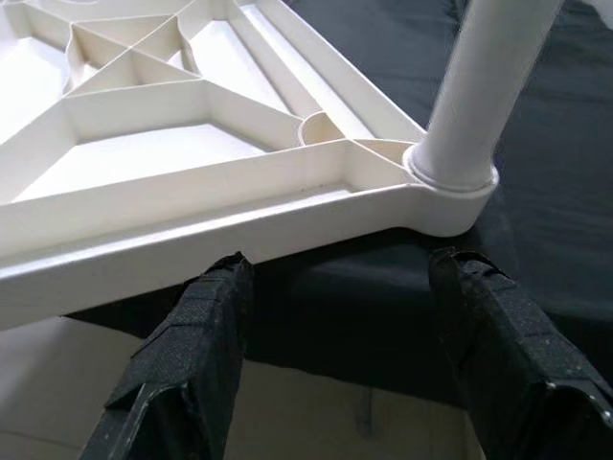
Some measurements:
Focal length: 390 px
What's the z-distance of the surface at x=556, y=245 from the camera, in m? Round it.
0.22 m.
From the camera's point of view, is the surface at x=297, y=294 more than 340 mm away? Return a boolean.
False
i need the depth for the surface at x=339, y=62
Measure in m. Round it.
0.33 m.
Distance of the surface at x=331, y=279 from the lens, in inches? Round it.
8 in.
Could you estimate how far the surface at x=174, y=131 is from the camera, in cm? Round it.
27 cm.
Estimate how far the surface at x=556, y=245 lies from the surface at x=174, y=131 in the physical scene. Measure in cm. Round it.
25 cm.
